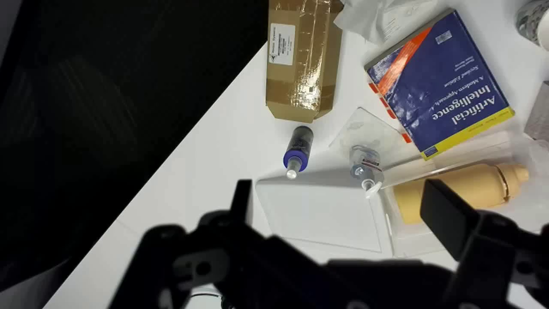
What depth would a depth sensor at the camera report for the spot at (521, 139)?
About 657 millimetres.

Now find how far the spot at (494, 84) is from the spot at (183, 116).
About 1426 millimetres apart.

Between the spot at (183, 116) and the spot at (494, 84), which is at greater depth?
The spot at (183, 116) lies farther out.

Looking at this photo, is the spot at (159, 87) farther from the camera than the spot at (327, 192)? Reply YES or NO.
YES

quick check: the spot at (464, 137) or the spot at (12, 20) closer to cam?
The spot at (464, 137), I think.

In three-dimensional space, how far apart are the spot at (12, 20) and the spot at (464, 137)?
~1966 millimetres

